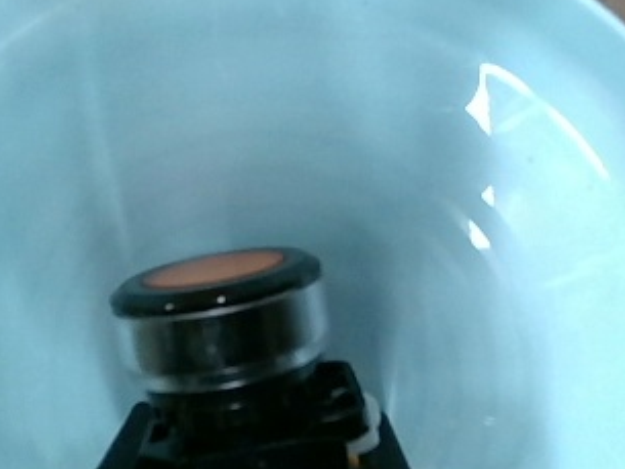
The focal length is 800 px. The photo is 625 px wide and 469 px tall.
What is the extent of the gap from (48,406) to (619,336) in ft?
0.363

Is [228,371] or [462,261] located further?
[462,261]

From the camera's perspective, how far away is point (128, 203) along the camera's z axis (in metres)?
0.149

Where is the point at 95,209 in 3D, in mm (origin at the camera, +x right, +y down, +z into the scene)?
(-41, -5, 149)

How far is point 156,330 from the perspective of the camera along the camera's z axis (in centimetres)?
12.4

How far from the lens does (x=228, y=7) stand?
13.6cm

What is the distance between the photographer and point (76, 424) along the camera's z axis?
16.0cm

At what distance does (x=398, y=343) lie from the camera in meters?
0.153

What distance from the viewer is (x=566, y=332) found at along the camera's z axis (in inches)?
5.86

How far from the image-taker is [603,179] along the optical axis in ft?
0.457

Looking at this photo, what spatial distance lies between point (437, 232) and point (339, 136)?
1.00 inches

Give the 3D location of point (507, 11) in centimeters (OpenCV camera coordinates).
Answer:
(3.2, -3.7, 12.8)

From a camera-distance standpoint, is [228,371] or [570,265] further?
[570,265]

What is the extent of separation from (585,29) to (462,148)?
29 millimetres

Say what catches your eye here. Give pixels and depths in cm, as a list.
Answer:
- blue plate [275, 62]: 14.0 cm

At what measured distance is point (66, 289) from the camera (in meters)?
0.154

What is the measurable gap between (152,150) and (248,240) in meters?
0.024
